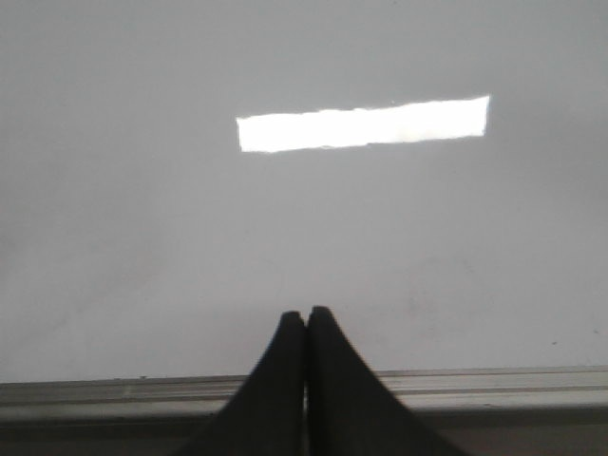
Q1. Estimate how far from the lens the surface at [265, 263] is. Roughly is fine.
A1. About 0.25 metres from the camera.

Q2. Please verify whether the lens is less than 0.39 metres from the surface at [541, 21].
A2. Yes

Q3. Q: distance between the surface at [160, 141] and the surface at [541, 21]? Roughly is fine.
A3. Approximately 0.24 metres.

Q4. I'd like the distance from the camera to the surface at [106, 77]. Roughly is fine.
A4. It's roughly 0.29 metres from the lens.

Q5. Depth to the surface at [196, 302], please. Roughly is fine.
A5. That's 0.25 metres.

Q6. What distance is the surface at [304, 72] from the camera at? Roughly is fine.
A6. Around 0.28 metres.

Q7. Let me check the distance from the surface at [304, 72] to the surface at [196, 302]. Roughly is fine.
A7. Roughly 0.15 metres in a straight line.

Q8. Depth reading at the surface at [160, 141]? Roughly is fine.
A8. That's 0.28 metres.

